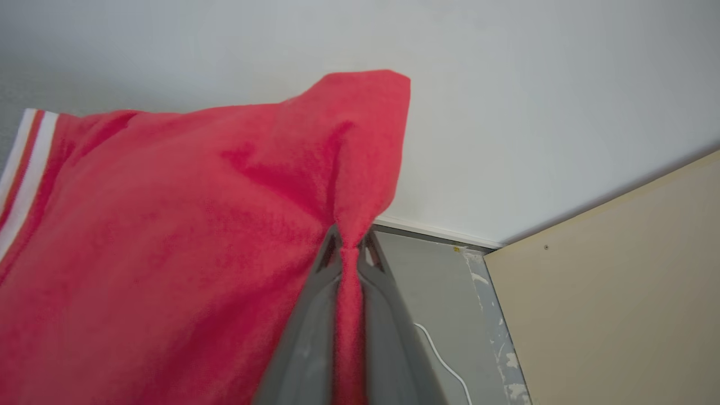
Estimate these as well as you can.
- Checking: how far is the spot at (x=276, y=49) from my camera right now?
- 34.0 cm
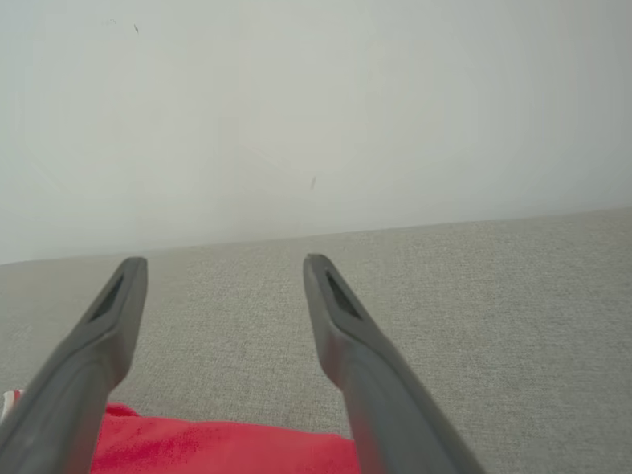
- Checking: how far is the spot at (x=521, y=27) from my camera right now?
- 41.7 cm
